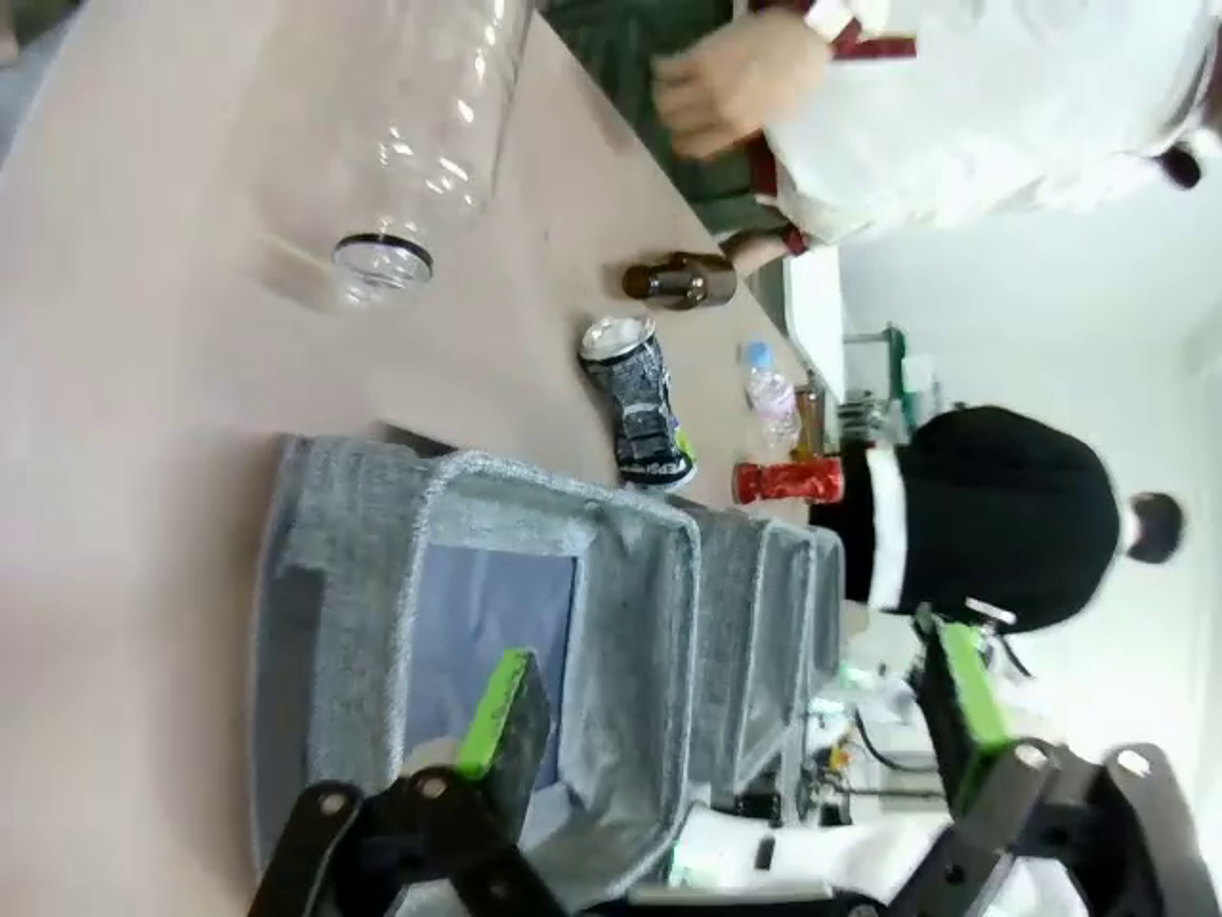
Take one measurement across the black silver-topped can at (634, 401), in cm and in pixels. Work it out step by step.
Real span ≈ 13.5 cm
Edges: (610, 318), (661, 490)
Span in the image = √((661 − 610)² + (490 − 318)²) = 179 px
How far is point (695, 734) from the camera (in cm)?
49.1
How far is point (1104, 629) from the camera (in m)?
2.691
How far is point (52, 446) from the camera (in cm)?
17.4
